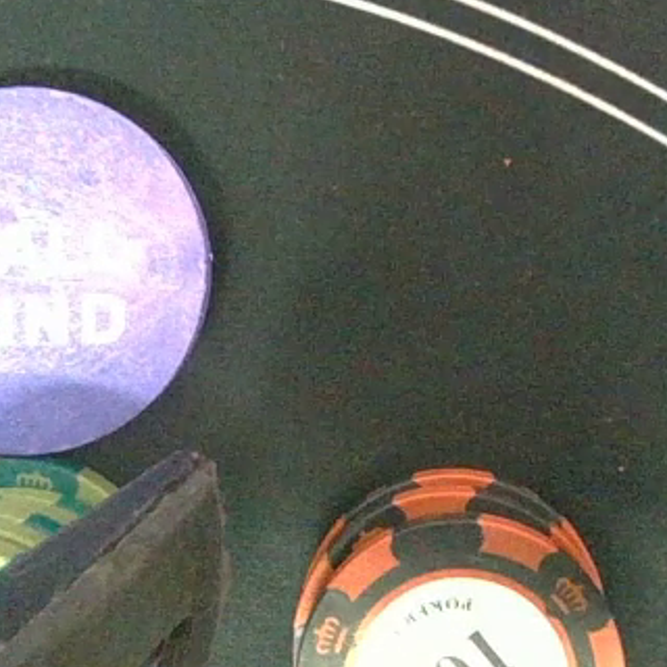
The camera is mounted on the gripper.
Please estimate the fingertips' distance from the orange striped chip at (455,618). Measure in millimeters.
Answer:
Something like 14 mm.
